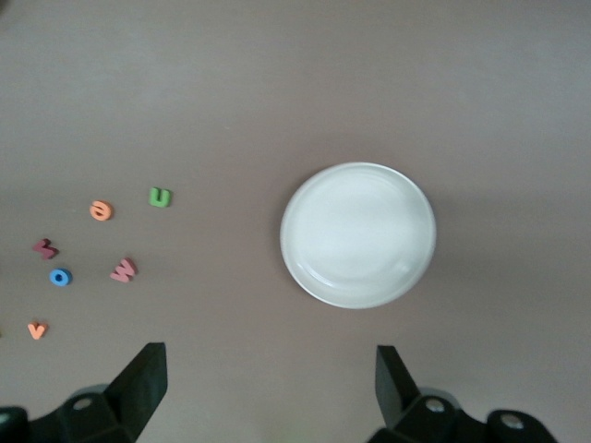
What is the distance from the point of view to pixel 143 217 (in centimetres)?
48.2

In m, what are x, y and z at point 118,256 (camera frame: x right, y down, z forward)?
(-0.251, 0.047, 0.498)

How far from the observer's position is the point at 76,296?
1.692 ft

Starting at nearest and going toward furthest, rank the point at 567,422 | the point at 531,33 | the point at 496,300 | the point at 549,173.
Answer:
the point at 531,33, the point at 549,173, the point at 496,300, the point at 567,422

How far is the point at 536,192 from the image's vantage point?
470 mm

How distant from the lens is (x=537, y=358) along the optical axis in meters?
0.538

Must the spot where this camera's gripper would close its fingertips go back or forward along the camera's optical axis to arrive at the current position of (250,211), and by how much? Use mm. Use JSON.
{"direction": "forward", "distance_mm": 316}

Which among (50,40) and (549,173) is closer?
(50,40)

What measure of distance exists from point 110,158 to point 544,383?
71.6 centimetres

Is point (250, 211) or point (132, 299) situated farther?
point (132, 299)

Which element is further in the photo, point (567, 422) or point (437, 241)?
point (567, 422)

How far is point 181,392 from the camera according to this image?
1.842ft

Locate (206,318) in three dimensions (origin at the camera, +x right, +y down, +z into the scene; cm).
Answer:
(-13.4, 14.1, 52.4)

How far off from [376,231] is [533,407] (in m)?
0.399

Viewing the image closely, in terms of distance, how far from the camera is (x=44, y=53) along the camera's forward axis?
42.8 cm

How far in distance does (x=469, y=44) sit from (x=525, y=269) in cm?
31.1

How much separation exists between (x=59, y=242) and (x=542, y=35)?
674 mm

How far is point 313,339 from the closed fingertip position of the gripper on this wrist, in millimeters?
388

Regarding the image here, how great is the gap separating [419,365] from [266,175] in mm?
368

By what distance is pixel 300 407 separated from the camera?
56.7cm

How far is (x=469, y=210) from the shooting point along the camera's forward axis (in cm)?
47.7

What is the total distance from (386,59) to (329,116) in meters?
0.095

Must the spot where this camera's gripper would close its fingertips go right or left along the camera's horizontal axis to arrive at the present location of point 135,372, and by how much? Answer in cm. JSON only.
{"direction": "left", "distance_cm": 4.6}

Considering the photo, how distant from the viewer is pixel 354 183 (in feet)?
1.512

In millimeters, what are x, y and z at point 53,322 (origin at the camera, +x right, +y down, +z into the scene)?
(-365, 149, 527)

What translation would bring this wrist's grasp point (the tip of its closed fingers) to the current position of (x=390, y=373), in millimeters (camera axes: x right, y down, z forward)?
(43, -8, -41)

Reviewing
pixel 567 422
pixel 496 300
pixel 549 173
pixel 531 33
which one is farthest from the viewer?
pixel 567 422
